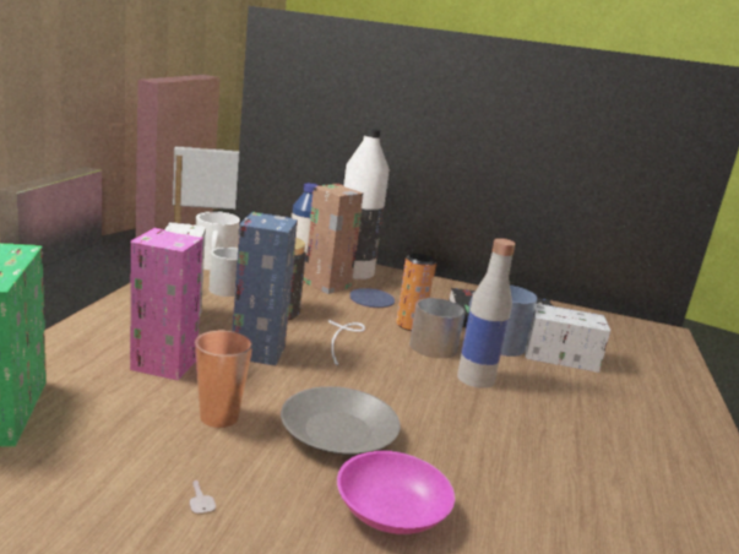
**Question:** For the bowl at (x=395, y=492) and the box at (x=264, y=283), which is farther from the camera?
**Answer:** the box

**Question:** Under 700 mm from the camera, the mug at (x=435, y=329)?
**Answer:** no

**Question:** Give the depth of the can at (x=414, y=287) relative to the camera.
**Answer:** around 1213 mm

